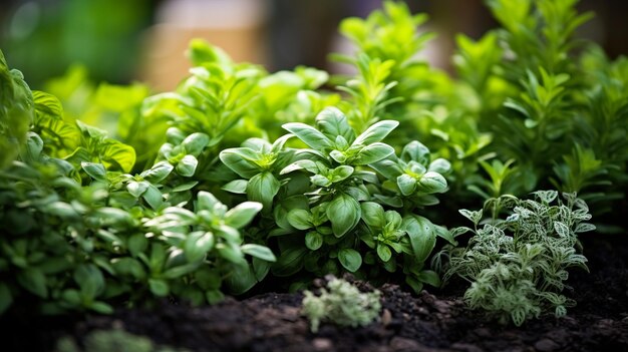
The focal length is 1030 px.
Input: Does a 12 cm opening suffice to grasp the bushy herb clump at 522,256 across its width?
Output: nope
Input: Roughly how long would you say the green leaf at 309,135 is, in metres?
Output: 0.050 m
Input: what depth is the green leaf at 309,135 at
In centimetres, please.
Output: 100.7 cm
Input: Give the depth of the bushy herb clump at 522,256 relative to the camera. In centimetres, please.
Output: 97.7 cm
